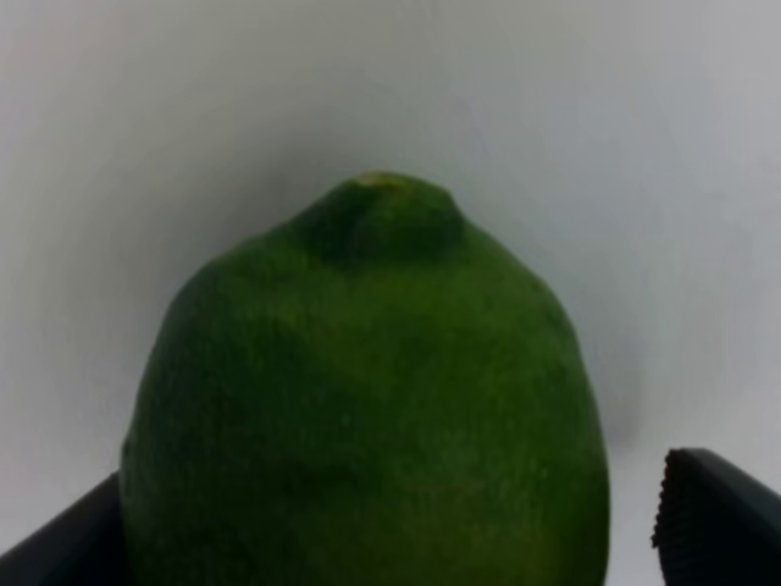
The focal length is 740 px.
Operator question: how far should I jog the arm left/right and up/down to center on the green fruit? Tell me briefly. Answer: Roughly 0.7 centimeters to the left and 3.4 centimeters up.
